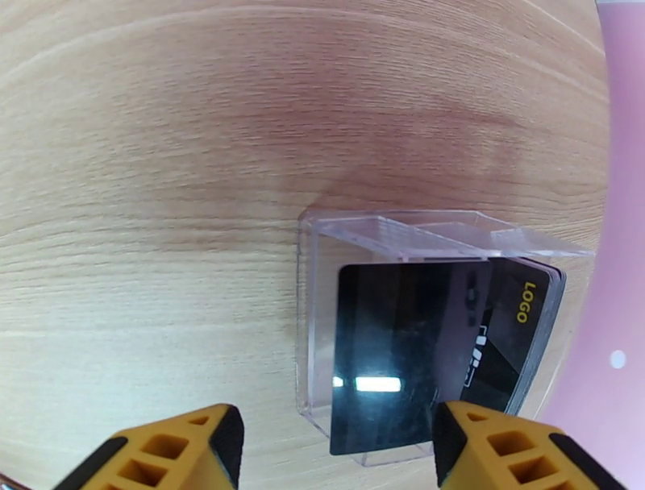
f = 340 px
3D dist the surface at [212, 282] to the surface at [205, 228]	0.022 metres.
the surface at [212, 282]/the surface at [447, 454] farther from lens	The surface at [212, 282].
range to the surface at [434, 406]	0.124 metres.
